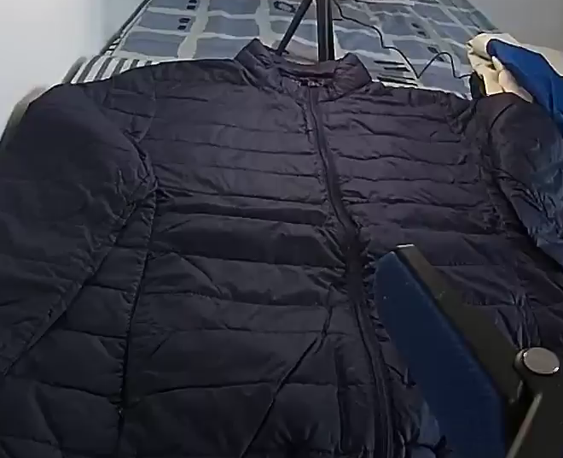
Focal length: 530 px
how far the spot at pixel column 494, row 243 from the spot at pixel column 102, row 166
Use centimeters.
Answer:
~44.7 cm
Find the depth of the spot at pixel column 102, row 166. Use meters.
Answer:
~0.543 m
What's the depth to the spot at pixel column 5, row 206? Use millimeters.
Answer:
~496 mm
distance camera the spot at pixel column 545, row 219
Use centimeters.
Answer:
~58.7 cm
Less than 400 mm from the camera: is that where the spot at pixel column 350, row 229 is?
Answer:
No
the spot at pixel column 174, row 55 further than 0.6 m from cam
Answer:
Yes
